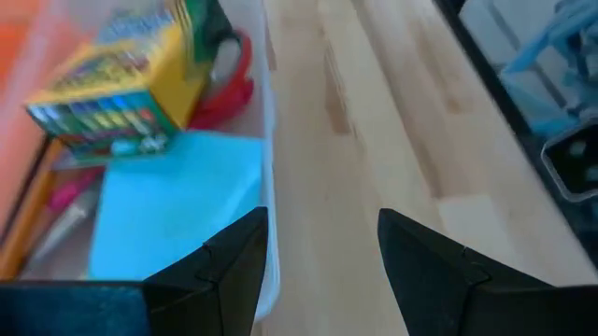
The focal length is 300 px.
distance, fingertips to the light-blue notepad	8.3 cm.
